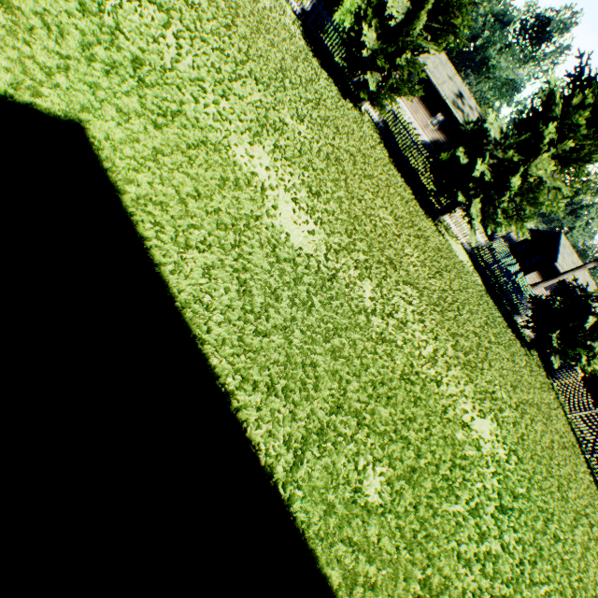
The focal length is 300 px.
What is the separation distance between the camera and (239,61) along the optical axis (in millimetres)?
7023

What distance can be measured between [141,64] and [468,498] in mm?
8419

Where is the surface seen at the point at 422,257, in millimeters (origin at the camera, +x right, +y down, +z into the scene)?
(4260, -1431, 10289)

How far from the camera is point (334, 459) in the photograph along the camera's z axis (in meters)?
3.31

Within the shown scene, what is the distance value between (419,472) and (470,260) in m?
17.8

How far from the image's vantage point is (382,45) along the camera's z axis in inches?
466

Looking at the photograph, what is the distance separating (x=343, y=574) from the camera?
2711 mm

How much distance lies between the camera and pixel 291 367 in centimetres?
352

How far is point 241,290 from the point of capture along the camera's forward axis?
11.7 ft

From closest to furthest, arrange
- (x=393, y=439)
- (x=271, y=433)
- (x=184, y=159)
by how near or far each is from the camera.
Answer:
1. (x=271, y=433)
2. (x=184, y=159)
3. (x=393, y=439)

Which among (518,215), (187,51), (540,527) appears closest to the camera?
(187,51)

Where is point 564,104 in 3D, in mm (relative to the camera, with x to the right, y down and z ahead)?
(10863, -7961, 12219)

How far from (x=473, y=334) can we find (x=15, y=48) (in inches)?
473

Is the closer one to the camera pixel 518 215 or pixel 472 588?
pixel 472 588

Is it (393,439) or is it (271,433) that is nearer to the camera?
(271,433)

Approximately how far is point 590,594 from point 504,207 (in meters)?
13.0

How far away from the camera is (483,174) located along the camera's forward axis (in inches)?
506

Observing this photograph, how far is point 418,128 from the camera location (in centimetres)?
3425

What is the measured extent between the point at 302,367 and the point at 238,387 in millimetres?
988

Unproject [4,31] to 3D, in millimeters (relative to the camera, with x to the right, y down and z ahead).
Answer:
(-2836, -2576, 2877)

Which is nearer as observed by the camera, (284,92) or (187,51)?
(187,51)

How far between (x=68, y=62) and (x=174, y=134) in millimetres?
1194

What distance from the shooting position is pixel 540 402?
42.3ft
